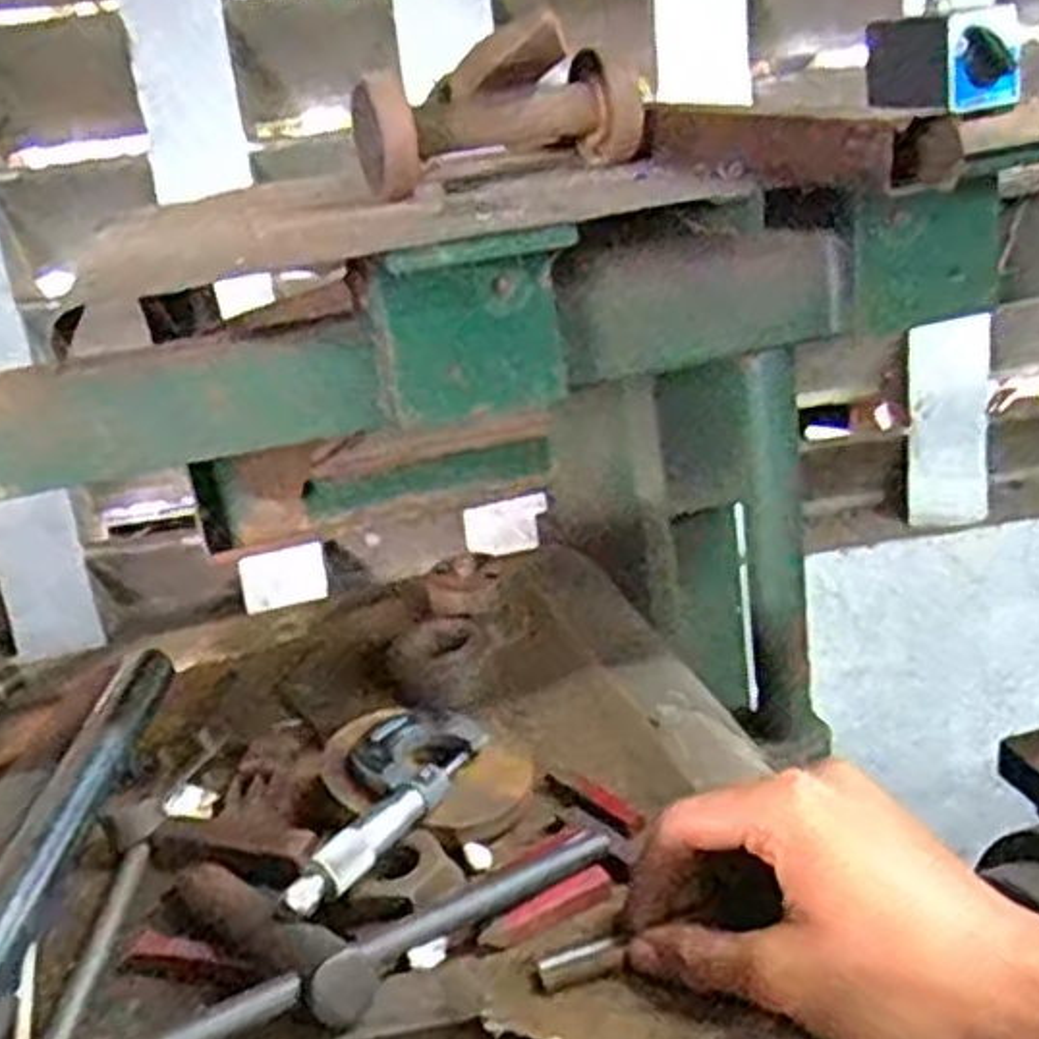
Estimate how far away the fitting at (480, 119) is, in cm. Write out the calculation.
Endpoints: (351, 127), (638, 78)
True size ≈ 14.5 cm
Apparent size = √((638 - 351)² + (127 - 78)²) = 291 px
Focal length ≈ 1200 px
Depth = focal length × true size / apparent size = 1200 × 14.5 / 291 = 59.8 cm
